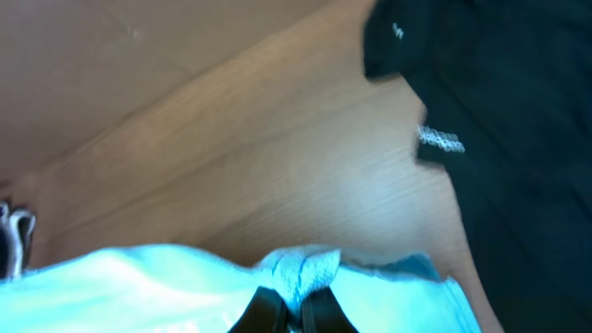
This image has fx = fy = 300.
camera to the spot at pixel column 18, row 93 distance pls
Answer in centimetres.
~42.7 centimetres
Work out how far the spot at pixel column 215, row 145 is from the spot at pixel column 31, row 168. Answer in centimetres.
~45.8 centimetres
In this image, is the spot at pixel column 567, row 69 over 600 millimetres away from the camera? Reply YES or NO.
NO
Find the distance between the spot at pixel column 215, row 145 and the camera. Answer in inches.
~18.6 inches
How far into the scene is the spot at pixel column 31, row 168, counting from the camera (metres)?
~0.626 metres
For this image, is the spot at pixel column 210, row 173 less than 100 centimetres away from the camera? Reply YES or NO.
YES
